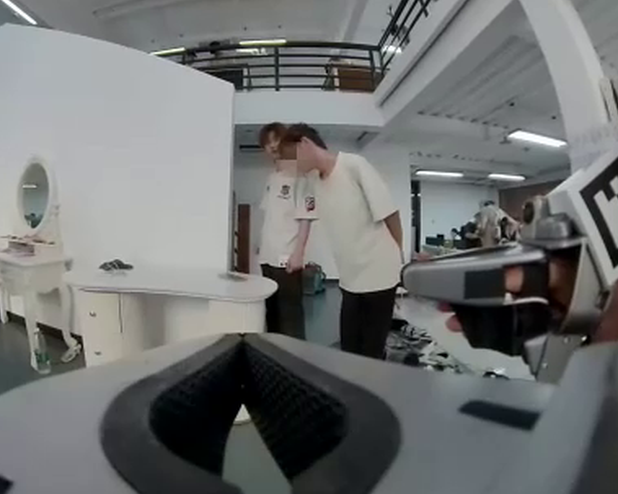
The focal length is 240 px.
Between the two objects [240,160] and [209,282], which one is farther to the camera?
[240,160]

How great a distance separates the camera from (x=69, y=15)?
217.7 cm

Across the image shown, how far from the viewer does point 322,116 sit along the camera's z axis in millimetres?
3010

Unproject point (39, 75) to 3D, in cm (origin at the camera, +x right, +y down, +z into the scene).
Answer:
(-245.6, -160.3, 105.8)

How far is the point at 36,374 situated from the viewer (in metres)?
0.93

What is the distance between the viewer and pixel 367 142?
422.3cm

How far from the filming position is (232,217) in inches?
64.82

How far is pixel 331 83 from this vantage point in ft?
10.60

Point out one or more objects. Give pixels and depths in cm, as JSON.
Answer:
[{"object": "dressing table", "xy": [170, 287], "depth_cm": 102.0}]

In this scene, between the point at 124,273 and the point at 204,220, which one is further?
the point at 204,220

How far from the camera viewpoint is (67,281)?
0.84 meters

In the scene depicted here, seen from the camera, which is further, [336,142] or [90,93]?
[336,142]

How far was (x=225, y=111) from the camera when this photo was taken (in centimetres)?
144.1

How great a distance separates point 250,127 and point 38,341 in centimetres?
323.5

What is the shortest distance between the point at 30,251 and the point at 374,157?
5.03m

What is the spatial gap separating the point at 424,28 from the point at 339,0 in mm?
4111

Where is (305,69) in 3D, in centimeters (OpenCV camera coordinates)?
(8.7, -259.8, 313.0)

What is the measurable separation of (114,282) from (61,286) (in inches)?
37.44
